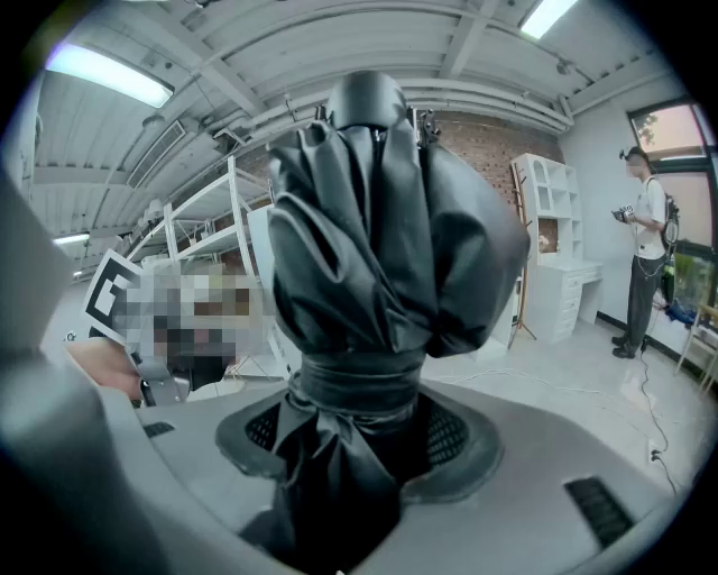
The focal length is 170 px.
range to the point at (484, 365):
48.3 in
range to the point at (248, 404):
2.5 in
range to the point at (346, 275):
2.4 in
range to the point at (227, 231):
40.4 in
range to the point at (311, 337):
2.8 in
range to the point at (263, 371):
53.1 in
